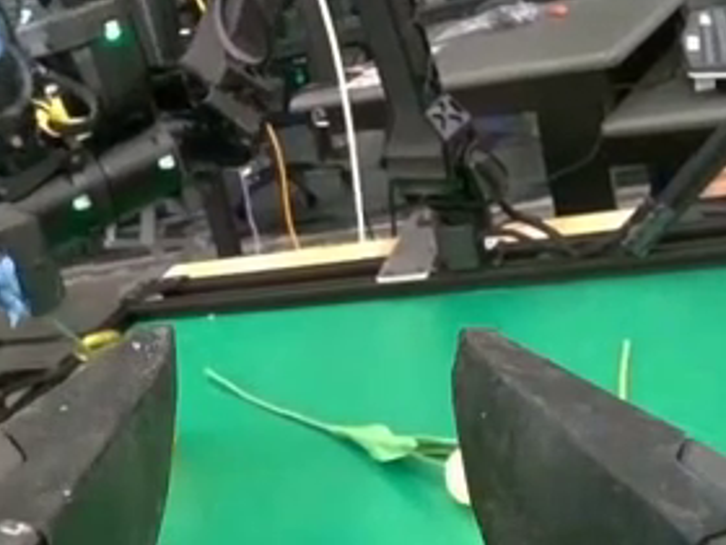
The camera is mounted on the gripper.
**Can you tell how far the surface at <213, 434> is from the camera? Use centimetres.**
66.2cm

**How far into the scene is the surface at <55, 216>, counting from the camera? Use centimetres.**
46.2cm

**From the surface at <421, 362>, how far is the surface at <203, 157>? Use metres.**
0.270m

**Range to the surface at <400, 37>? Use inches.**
27.4in

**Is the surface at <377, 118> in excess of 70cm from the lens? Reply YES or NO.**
YES

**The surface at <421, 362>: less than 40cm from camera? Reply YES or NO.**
NO

